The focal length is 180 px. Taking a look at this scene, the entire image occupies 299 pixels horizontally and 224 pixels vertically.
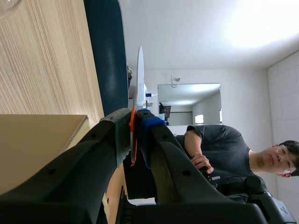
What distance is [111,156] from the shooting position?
9.6 centimetres

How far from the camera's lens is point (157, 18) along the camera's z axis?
169.0 centimetres

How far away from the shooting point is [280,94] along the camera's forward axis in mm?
2522

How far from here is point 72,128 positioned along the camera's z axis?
0.172 m

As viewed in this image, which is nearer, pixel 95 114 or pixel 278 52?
pixel 95 114

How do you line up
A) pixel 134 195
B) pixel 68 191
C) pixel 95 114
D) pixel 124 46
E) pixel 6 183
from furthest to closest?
pixel 134 195, pixel 124 46, pixel 95 114, pixel 6 183, pixel 68 191

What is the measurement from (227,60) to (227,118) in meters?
0.867

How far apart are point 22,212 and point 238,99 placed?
10.138 feet

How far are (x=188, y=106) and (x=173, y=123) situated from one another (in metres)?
0.438

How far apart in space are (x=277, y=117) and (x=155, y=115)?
177.2 centimetres

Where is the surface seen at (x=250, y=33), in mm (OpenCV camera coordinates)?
(1035, -812, 1900)

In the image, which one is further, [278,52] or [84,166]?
[278,52]

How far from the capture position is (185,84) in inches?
113.96

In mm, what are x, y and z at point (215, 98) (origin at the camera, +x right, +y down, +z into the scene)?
(1030, -201, 2987)

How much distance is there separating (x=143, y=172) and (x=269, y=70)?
2699 millimetres

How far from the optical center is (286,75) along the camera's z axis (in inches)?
94.31

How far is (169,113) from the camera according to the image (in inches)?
132.25

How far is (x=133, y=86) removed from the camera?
112.34 inches

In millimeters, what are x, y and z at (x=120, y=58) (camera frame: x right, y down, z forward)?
(-106, -174, 611)

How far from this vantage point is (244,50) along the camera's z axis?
2251 mm

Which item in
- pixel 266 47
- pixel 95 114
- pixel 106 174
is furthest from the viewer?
pixel 266 47

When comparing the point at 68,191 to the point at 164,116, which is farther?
the point at 164,116

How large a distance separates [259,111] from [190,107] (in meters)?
1.162
